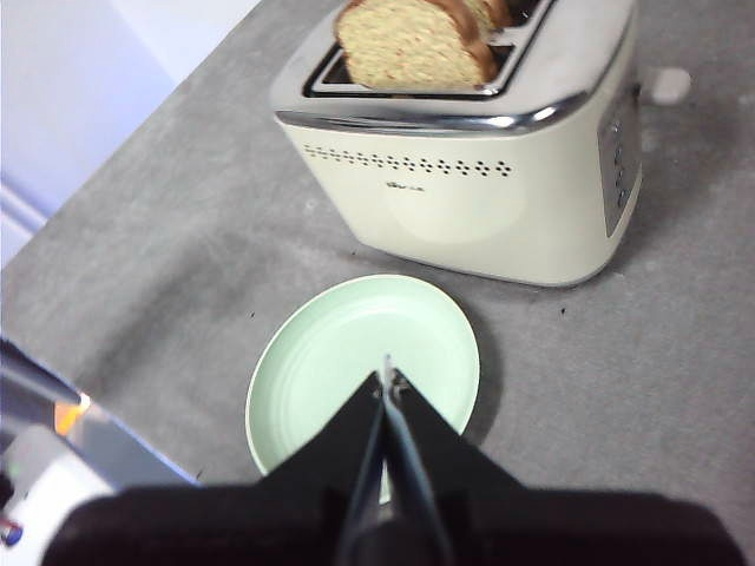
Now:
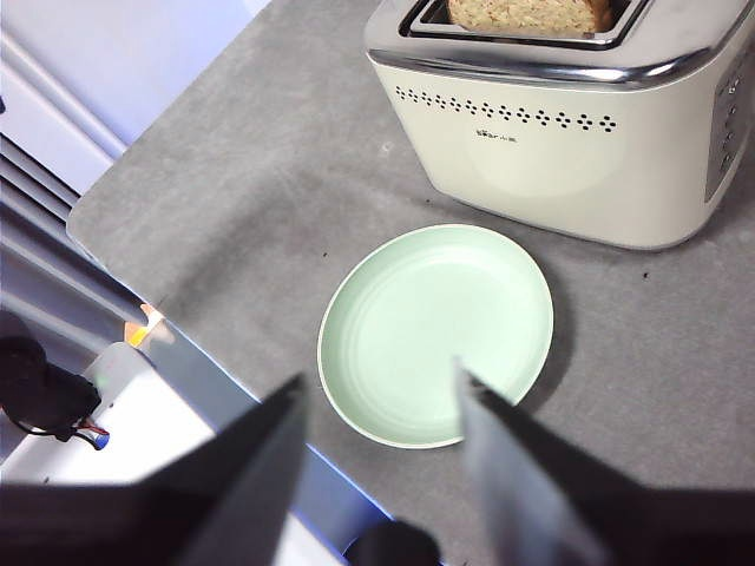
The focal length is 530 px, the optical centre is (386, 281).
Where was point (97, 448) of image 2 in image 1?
[9, 545]
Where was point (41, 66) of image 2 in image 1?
out of view
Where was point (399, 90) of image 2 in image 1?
[308, 148]
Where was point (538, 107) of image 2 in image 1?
[438, 157]
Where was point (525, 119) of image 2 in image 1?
[428, 169]
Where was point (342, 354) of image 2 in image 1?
[273, 418]
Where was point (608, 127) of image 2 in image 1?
[504, 172]
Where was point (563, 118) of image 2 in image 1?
[462, 166]
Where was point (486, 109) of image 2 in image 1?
[391, 161]
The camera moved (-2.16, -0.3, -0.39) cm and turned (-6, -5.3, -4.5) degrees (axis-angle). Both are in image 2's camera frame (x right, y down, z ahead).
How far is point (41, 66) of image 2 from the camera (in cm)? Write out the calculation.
In image 1: out of view, so can't triangulate
Depth ~ 131.1 cm
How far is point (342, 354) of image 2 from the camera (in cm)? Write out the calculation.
In image 1: (273, 418)
Lens distortion: small
With the camera's turn undone = (273, 418) rotated by (6, 5.3, 4.5) degrees = (317, 352)
Shift in x = 317 - 342 = -25 px
Pixels from centre = 317 - 386 = -69 px
Depth = (focal length * move right - pixels from centre * move ahead) / shift = (530 * (-2.16) - (-69) * (-0.39)) / (-25) = (-1144.8 - 26.91) / (-25) = -1171.71 / (-25) = 46.9 cm
